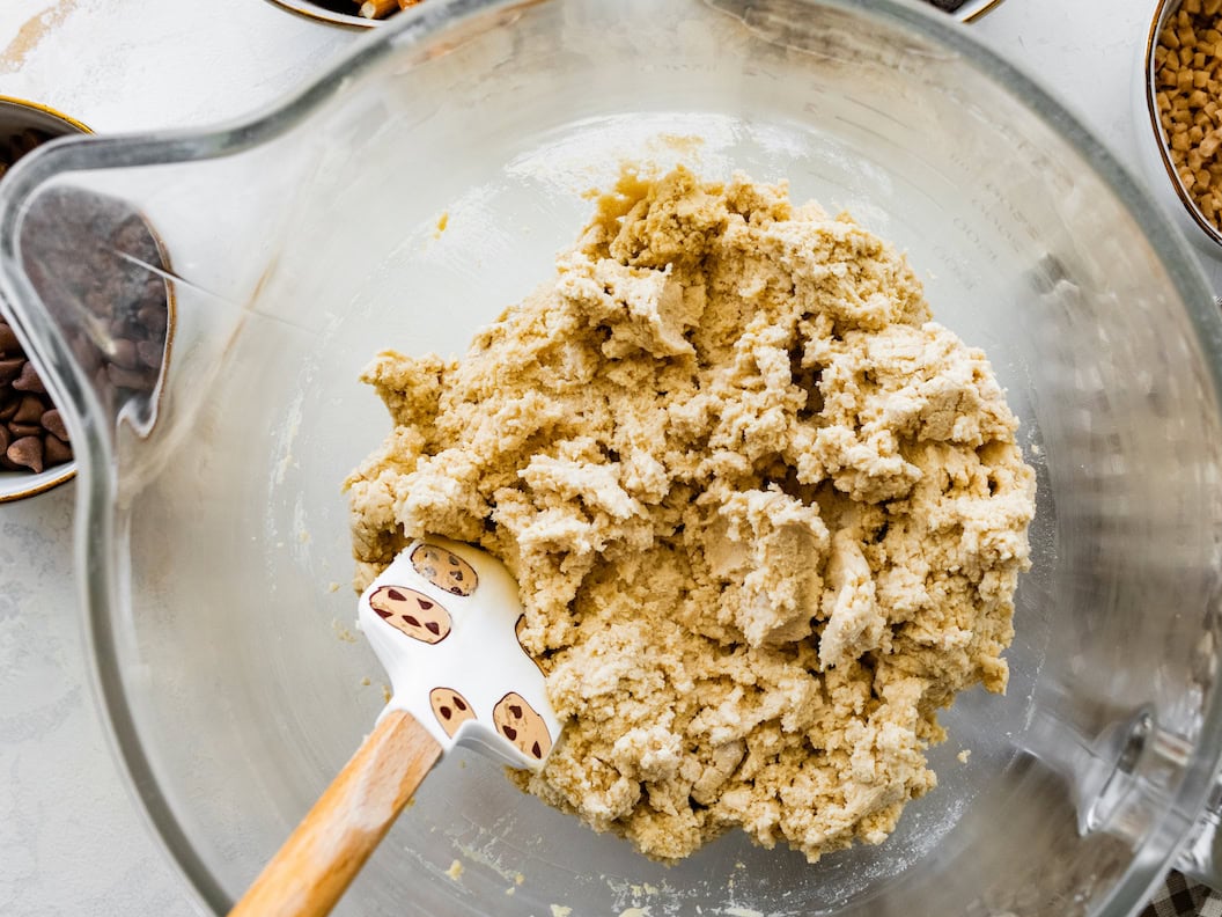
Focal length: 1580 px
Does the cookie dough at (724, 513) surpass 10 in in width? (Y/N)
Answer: N
